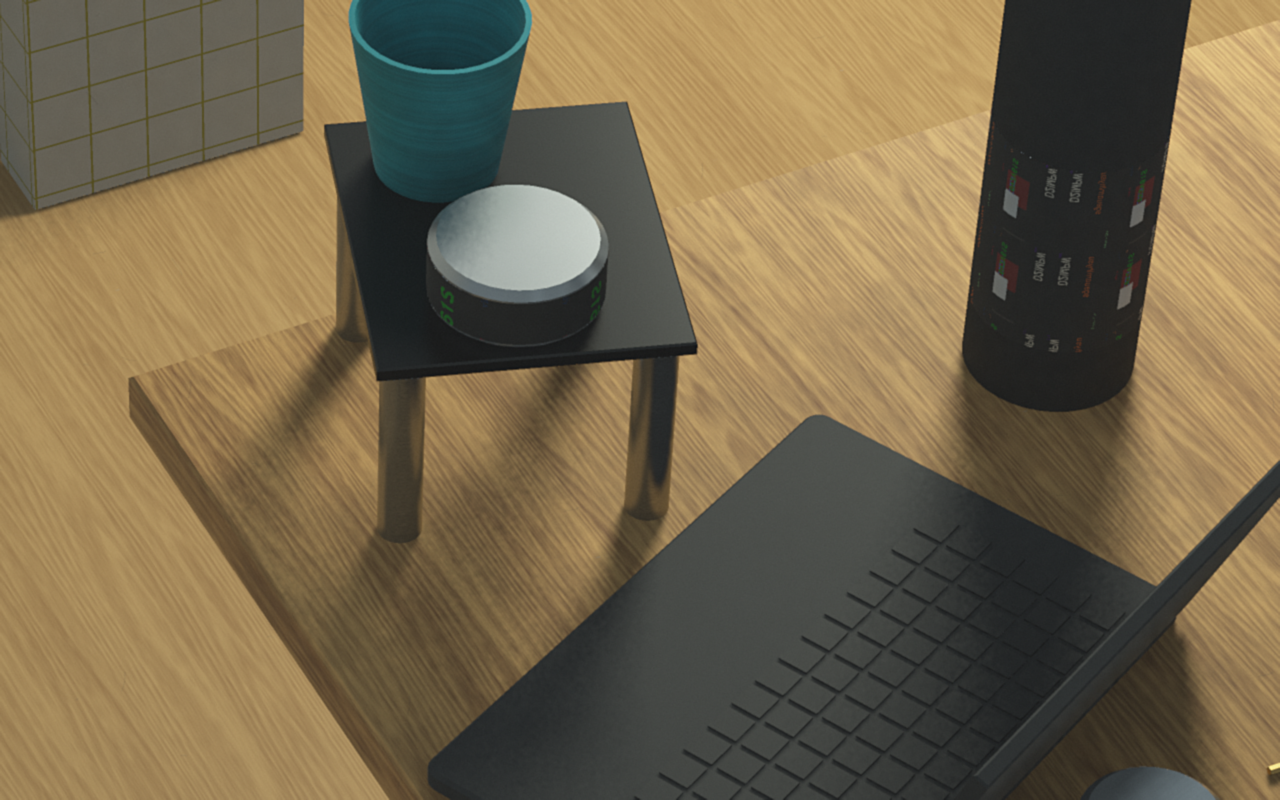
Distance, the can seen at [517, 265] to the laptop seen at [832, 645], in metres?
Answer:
around 0.23 m
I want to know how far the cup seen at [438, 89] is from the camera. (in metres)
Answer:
around 2.23 m
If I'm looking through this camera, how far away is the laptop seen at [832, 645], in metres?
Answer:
around 2.23 m
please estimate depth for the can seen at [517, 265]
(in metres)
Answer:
around 2.20 m
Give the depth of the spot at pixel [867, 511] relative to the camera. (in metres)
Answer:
around 2.30 m
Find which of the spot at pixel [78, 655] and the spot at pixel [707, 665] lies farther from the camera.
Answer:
the spot at pixel [78, 655]
